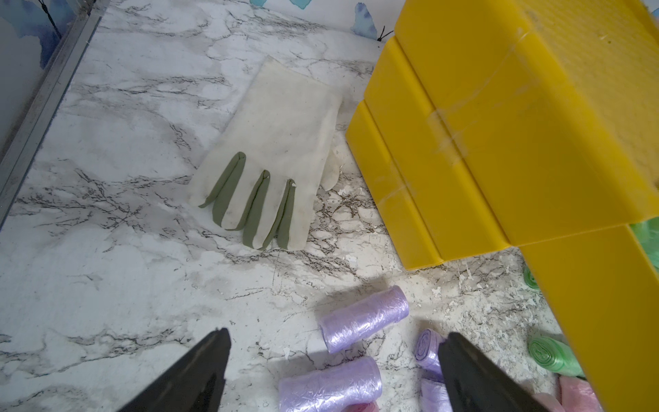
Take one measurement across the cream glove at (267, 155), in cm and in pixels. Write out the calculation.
Real size ≈ 14.1 cm
Opposite edges: (222, 134), (320, 181)
Size in pixels = √((320 − 222)² + (181 − 134)²) = 109 px
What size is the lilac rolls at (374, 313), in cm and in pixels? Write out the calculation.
Real size ≈ 10.1 cm
Opposite edges: (323, 337), (406, 299)
Size in pixels = √((406 − 323)² + (337 − 299)²) = 91 px
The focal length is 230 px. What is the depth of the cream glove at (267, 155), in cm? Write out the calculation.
Depth = focal length × real size / size in pixels = 230 × 14.1 / 109 = 29.8 cm
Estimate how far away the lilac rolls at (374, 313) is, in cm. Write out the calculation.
Depth = focal length × real size / size in pixels = 230 × 10.1 / 91 = 25.5 cm
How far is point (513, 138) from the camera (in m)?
0.147
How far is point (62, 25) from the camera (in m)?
0.331
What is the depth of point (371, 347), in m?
0.270
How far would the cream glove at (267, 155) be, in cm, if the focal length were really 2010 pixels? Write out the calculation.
Depth = focal length × real size / size in pixels = 2010 × 14.1 / 109 = 260.0 cm
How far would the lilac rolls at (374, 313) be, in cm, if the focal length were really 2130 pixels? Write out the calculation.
Depth = focal length × real size / size in pixels = 2130 × 10.1 / 91 = 236.4 cm
